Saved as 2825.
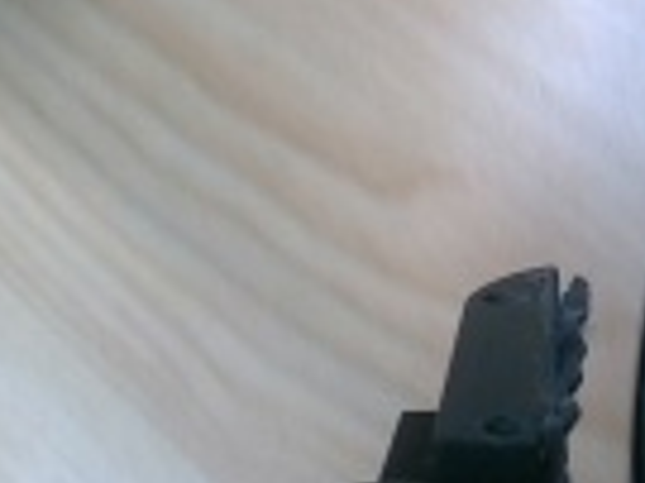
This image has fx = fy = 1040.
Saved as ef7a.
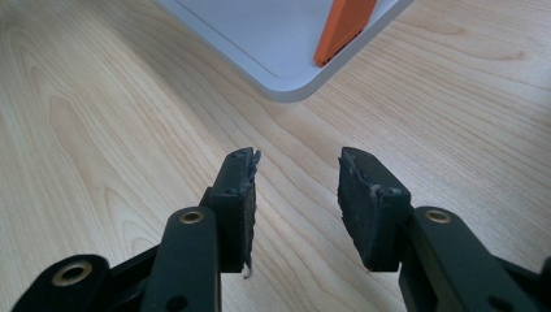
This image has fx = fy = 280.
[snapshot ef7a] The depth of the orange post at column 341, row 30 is 15 centimetres.
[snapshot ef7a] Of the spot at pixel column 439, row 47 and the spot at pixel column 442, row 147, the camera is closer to the spot at pixel column 442, row 147.
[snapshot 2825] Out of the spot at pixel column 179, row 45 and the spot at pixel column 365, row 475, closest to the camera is the spot at pixel column 365, row 475.
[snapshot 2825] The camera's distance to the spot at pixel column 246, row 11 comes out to 25 centimetres.
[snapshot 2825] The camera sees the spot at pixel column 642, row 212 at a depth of 21 centimetres.
